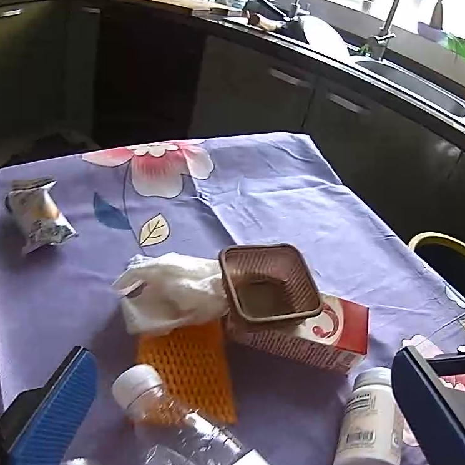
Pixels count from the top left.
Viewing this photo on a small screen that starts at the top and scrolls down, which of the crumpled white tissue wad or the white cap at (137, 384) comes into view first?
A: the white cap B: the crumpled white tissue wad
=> B: the crumpled white tissue wad
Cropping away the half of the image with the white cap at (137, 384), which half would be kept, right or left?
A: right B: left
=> A: right
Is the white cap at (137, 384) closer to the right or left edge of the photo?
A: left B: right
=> A: left
